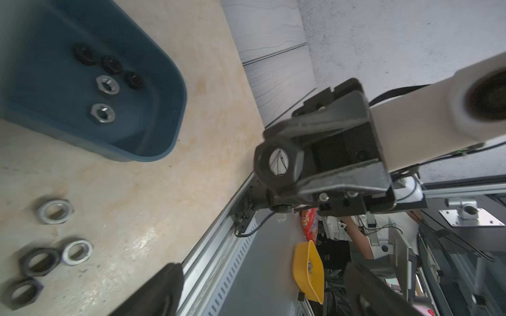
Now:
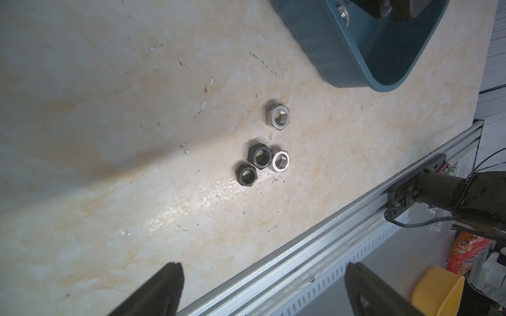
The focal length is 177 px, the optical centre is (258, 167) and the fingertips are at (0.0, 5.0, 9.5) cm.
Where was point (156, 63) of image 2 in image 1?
out of view
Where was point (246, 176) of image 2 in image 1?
[24, 295]
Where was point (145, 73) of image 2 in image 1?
out of view
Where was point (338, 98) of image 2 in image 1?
[138, 167]
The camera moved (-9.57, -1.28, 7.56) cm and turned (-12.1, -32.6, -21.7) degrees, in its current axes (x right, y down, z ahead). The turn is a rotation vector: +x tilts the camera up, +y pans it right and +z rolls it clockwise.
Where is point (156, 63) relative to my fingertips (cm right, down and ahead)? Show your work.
Same point in image 1: out of view, so can't triangulate
Estimated depth ≈ 14.1 cm
Right of the camera ≈ -8.2 cm
Down from the camera ≈ -7.8 cm
Offset = (right, down, depth) - fingertips = (-8.2, -7.8, 14.1) - (0.0, 5.0, 9.5) = (-8.2, -12.8, 4.6) cm
Would closing now pinch that exact spot? no
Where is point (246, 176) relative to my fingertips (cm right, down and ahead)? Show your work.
Same point in image 1: (24, 295)
Lens distortion: small
Corrected for the turn = (24, 295) rotated by (12.1, 32.6, 21.7) degrees = (187, 170)
Disparity in x = 187 - 246 = -59 px
Pixels from centre = 187 - 258 = -71 px
Depth = (focal length × move right - pixels from centre × move ahead) / disparity = (177 × (-9.57) - (-71) × 7.56) / (-59) = (-1693.89 - (-536.76)) / (-59) = -1157.13 / (-59) = 19.6 cm
Right of the camera = (x - centre x) × depth / focal length = (246 - 258) × 19.6 / 177 = -1.3 cm
Down from the camera = (y - centre y) × depth / focal length = (176 - 167) × 19.6 / 177 = 1.0 cm
Offset = (right, down, depth) - fingertips = (-1.3, 1.0, 19.6) - (0.0, 5.0, 9.5) = (-1.3, -4.0, 10.1) cm
Would closing now pinch that exact spot? no
